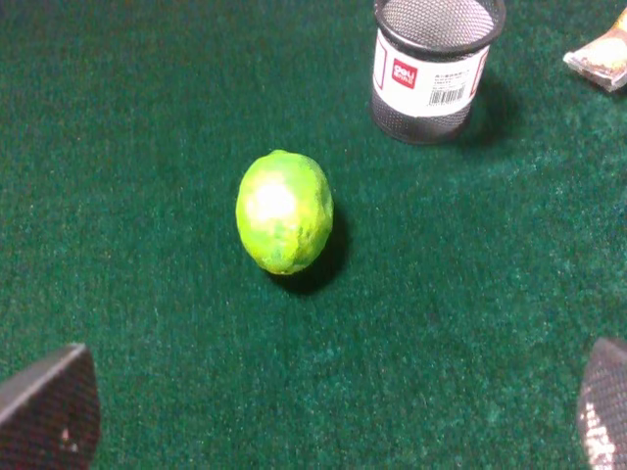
Operator: Compared to 3 cm, is the fruit wider?
Robot: yes
